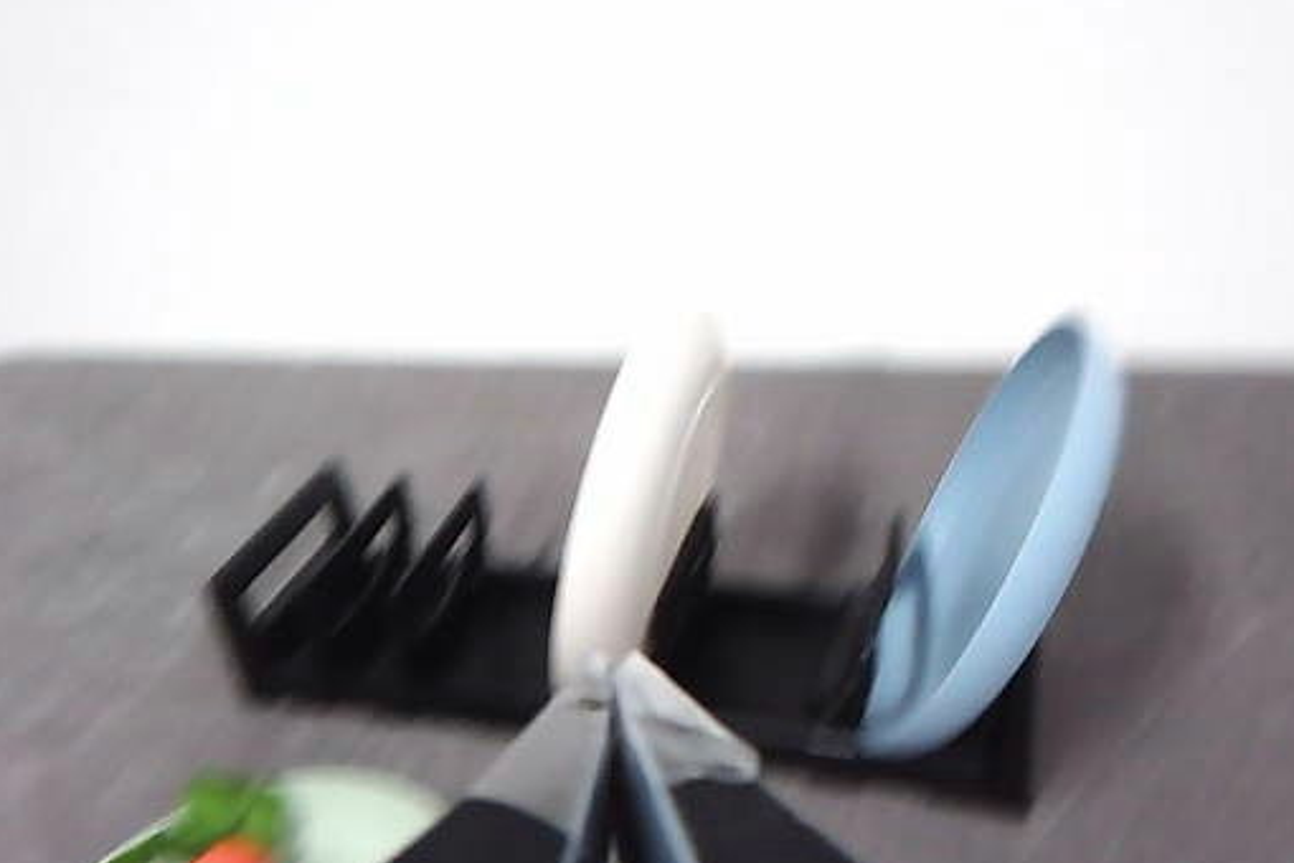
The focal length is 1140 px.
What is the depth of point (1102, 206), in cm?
74.4
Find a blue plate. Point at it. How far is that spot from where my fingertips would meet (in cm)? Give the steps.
Where the fingertips would meet: at (615, 691), depth ≈ 13.4 cm
Blue plate: at (1066, 442), depth ≈ 40.5 cm
Forward = object depth − fingertip depth = 40.5 − 13.4 = 27.1 cm
Right of the fingertips ≈ 15.9 cm
Down from the fingertips ≈ -3.6 cm
Distance = √(forward² + right² + down²) = √(27.1² + 15.9² + (-3.6)²) = 31.6 cm
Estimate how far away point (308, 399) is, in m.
0.914
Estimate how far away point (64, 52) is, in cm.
88.7
